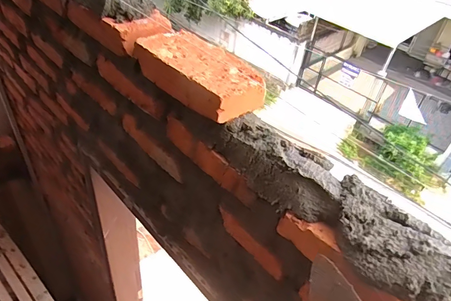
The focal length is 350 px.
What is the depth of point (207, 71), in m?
0.493
